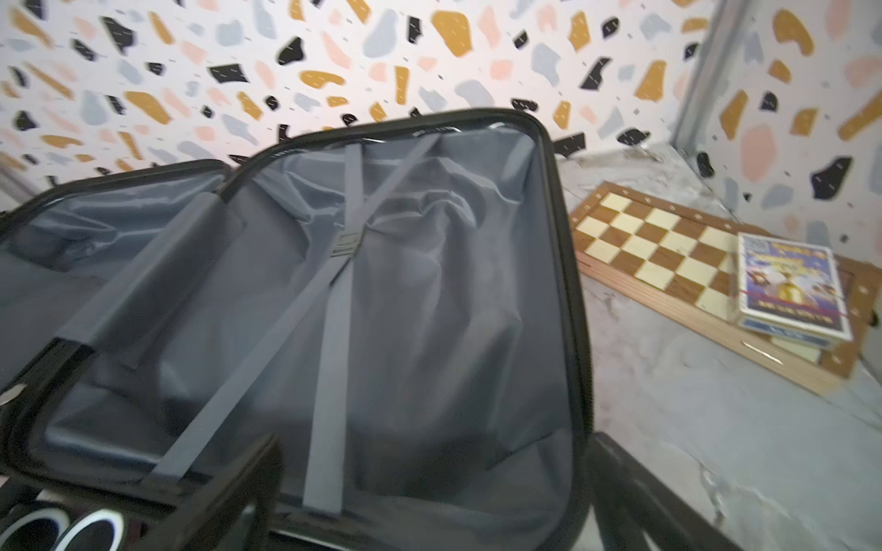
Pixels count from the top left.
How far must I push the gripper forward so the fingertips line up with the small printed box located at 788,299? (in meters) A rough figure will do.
0.14
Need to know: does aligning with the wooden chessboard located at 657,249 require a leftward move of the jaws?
No
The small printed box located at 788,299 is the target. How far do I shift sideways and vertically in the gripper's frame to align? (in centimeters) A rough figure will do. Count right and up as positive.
(27, -3)
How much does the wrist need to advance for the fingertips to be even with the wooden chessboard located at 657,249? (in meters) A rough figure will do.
0.22
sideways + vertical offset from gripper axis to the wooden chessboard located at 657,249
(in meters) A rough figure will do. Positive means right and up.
(0.22, -0.03)
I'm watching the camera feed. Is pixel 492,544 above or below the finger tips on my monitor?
Below
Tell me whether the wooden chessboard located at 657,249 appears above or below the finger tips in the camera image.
Above
